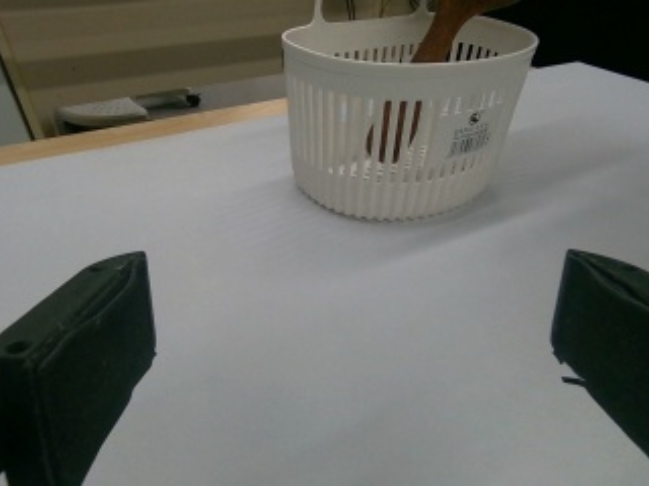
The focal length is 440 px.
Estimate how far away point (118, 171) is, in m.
0.345
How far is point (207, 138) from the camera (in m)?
0.393
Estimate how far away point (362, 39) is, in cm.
31.5
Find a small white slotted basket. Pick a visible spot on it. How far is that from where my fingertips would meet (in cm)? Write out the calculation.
Where the fingertips would meet: at (342, 272), depth ≈ 11.4 cm
Small white slotted basket: at (386, 167), depth ≈ 26.0 cm
Forward = object depth - fingertip depth = 26.0 - 11.4 = 14.6 cm
Right of the fingertips ≈ 3.8 cm
Down from the fingertips ≈ -5.2 cm
Distance = √(forward² + right² + down²) = √(14.6² + 3.8² + (-5.2)²) = 16.0 cm
